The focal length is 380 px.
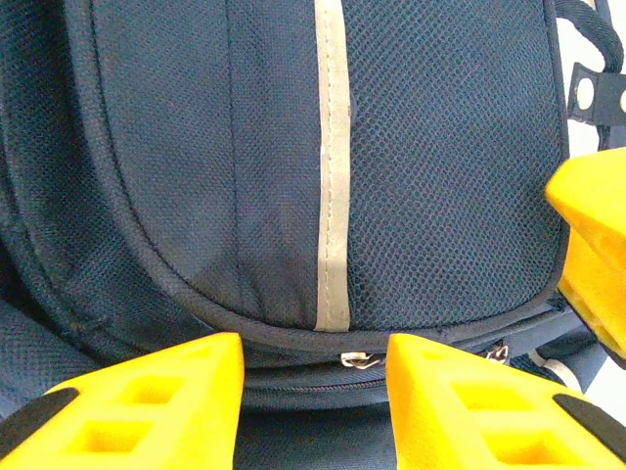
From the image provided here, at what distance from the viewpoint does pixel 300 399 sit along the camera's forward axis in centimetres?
11.8

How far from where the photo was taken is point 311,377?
113 millimetres

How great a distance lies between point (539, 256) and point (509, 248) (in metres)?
0.013

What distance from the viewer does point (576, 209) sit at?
0.108m

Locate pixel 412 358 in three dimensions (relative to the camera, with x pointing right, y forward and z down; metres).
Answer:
(0.020, 0.076, 0.025)

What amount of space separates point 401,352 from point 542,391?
0.086 ft

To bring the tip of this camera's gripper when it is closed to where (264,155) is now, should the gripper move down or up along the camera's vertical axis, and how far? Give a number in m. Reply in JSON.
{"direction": "up", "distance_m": 0.051}

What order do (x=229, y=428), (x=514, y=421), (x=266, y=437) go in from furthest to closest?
(x=266, y=437) → (x=229, y=428) → (x=514, y=421)

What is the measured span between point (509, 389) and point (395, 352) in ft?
0.080

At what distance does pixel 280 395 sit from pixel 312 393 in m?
0.010

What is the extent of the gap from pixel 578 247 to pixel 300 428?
12.1 centimetres

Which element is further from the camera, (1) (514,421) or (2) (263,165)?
(2) (263,165)

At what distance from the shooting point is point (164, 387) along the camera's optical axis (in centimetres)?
7.2

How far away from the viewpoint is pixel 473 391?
0.233ft

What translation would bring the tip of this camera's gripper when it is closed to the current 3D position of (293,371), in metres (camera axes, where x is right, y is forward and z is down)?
(-0.006, 0.017, 0.011)

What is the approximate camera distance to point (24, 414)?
57 millimetres

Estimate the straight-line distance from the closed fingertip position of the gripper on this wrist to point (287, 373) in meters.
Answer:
0.021

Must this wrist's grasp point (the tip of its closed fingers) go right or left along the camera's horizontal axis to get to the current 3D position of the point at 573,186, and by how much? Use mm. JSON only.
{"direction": "right", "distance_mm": 77}

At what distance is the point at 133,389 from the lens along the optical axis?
7.0 cm

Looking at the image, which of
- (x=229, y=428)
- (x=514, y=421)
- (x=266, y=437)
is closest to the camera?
(x=514, y=421)

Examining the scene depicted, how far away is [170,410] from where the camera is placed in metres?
0.059

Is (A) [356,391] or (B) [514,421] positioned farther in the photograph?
(A) [356,391]

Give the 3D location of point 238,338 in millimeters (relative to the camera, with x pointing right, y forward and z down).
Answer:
(-17, 88, 24)

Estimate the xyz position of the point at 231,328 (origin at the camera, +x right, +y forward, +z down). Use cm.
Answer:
(-2.0, 9.7, 2.4)

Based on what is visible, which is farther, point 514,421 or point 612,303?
point 612,303

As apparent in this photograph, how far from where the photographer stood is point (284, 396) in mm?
116

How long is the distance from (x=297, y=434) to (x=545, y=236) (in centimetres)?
10.2
